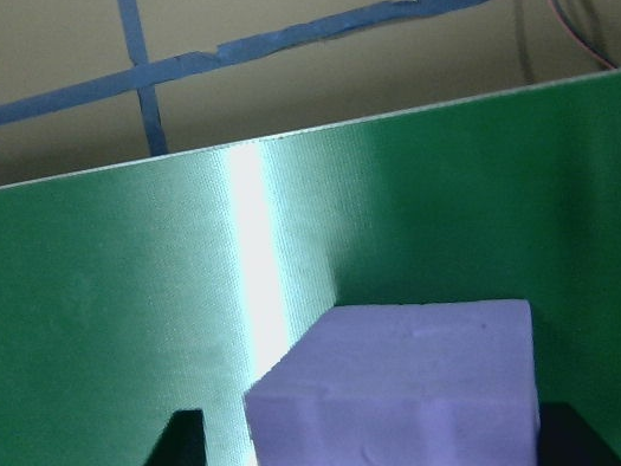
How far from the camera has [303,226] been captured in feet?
0.556

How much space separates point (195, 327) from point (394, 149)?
0.093 metres

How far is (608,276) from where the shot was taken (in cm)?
14.2

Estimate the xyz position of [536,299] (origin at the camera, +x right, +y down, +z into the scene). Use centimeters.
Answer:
(6.3, 1.9, 15.0)

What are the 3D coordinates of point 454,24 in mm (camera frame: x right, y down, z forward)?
(55, -80, 205)

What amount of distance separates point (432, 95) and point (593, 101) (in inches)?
3.38

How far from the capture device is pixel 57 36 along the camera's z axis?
0.270 metres

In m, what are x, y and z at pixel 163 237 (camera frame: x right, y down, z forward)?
(-0.050, 0.001, 0.188)

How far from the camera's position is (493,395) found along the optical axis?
0.363 ft

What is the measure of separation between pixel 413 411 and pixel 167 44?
0.203 metres

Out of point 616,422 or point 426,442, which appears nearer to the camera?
point 426,442

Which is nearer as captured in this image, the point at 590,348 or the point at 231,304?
the point at 590,348

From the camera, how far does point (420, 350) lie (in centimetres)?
13.5

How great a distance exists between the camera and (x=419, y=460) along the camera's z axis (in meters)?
0.118

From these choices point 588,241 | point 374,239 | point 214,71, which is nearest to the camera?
point 588,241

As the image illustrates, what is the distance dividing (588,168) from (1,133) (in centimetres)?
28.7

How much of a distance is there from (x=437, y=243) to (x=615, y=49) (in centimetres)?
10.4

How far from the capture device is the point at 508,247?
0.150 metres

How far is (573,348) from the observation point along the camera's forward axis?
0.149 meters

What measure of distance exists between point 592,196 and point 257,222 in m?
0.097

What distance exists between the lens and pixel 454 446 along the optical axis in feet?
0.377

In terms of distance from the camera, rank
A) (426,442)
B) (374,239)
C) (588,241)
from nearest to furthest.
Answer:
(426,442), (588,241), (374,239)

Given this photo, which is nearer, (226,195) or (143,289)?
(226,195)
